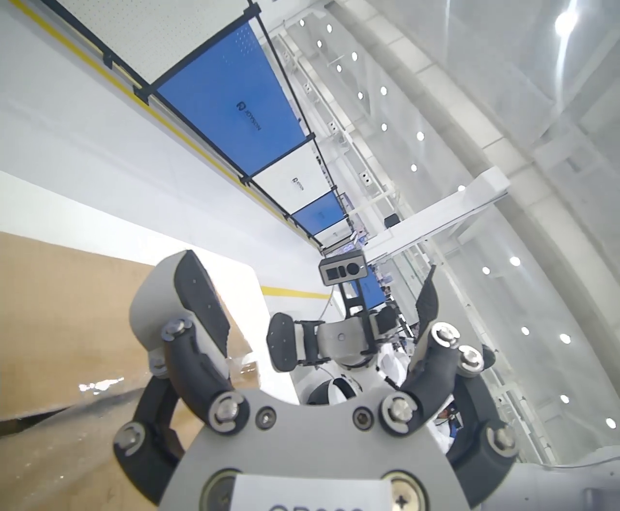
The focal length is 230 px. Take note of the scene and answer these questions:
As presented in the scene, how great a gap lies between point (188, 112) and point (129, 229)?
7.357ft

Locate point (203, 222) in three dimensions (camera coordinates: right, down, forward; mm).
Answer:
(-895, -264, 1820)

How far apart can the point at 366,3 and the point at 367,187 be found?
174.95 inches

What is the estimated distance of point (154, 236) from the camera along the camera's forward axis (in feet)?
1.514

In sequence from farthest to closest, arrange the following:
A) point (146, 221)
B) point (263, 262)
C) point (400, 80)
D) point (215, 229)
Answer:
point (400, 80) → point (263, 262) → point (215, 229) → point (146, 221)

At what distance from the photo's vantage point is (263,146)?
8.883ft

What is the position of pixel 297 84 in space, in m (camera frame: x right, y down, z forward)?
(-0.491, -4.561, 5.998)

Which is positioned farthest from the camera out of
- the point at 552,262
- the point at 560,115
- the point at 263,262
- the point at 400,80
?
the point at 400,80

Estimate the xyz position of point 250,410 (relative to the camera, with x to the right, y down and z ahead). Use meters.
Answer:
(-0.018, 0.042, 0.060)

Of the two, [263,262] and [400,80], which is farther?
[400,80]

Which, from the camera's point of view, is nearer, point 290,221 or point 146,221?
point 146,221

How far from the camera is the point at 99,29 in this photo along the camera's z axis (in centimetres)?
132.5

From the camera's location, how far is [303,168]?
3.274 metres

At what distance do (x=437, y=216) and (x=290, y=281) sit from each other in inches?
143.51

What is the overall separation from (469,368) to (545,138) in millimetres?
5685

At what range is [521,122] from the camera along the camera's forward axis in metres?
3.852

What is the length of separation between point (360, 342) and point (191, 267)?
0.207 m

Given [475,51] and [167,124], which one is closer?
[167,124]

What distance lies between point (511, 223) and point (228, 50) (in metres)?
5.546

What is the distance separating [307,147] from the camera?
2.964 meters

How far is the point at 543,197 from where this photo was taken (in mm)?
3914

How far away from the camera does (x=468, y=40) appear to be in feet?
12.630

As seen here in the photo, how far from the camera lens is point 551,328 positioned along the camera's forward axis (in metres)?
4.455
